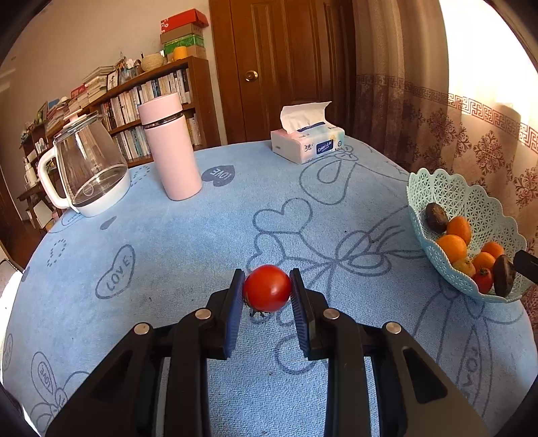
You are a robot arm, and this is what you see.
Question: If the red tomato at column 268, row 287 and the pink tumbler were each laid flat in a case, which would need the shorter case, the pink tumbler or the red tomato at column 268, row 287?
Answer: the red tomato

Question: Which vertical rule-of-thirds line is the pink tumbler farther from: right or left?
Answer: right

Question: If you edit the photo so the pink tumbler and the red tomato at column 268, row 287 trade places, would the pink tumbler then be on the right or left of the red tomato at column 268, row 287?
Answer: right

Question: If a robot cleared objects in order of distance from the camera, farthest first, would the pink tumbler be cleared before the red tomato at column 268, row 287?
Answer: yes

Question: Which direction should the pink tumbler be pushed, toward the camera or away from the camera, so it ends up the same distance from the lens as the red tomato at column 268, row 287?
Answer: toward the camera

